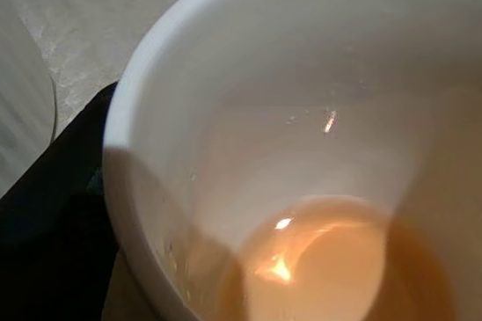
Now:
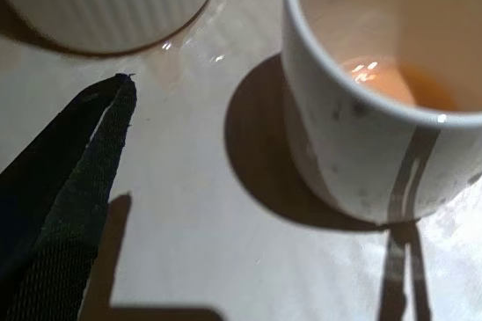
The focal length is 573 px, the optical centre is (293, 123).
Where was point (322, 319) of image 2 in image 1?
out of view
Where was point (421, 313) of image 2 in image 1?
out of view
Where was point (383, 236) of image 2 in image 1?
out of view
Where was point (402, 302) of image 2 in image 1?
out of view
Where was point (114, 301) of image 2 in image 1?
out of view
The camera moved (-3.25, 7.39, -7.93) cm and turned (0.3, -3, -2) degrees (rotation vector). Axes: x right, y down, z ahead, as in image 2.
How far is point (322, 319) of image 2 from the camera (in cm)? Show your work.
Same point in image 1: out of view, so can't triangulate
Depth by eye ≈ 20.9 cm
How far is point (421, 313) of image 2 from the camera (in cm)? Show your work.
Same point in image 1: out of view, so can't triangulate
Depth by eye ≈ 21.0 cm
